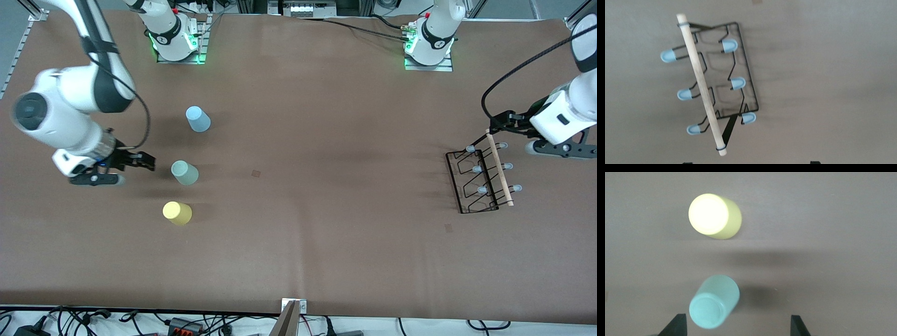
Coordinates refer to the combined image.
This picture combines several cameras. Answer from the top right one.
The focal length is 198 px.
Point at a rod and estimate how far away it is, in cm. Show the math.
Pixel: (700, 85)
Endpoints: (680, 13), (724, 155)
Span in pixels = √((724 − 680)² + (155 − 13)²) = 149 px
Real span ≈ 24.7 cm
Distance = focal length × real span / span in pixels = 198 × 24.7 / 149 = 32.8 cm
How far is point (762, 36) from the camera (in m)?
0.47
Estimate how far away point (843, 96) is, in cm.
51.2
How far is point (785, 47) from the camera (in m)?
0.48
